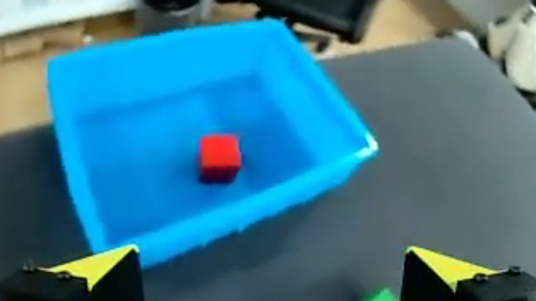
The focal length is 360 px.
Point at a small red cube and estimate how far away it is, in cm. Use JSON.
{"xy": [220, 153], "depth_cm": 28.7}
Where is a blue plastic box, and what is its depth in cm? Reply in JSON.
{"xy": [137, 103], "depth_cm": 32.5}
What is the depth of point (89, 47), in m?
1.284
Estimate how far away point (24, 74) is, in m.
1.119
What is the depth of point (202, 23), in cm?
159.4
